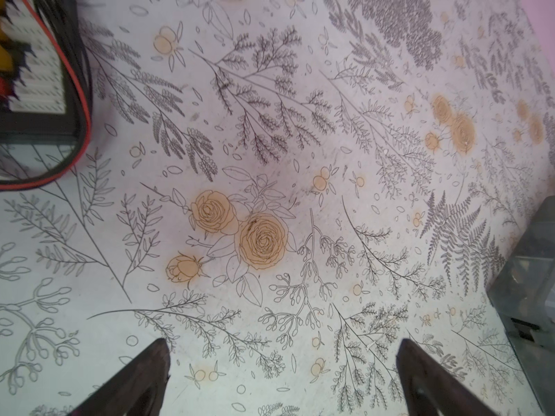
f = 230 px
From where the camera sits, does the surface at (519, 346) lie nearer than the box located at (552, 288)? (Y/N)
N.
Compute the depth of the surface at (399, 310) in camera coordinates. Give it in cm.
21.8
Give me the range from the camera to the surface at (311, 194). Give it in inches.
7.5
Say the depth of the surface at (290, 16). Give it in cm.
19.4
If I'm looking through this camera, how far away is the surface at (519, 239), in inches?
11.9
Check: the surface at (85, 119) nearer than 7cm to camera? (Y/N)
N.
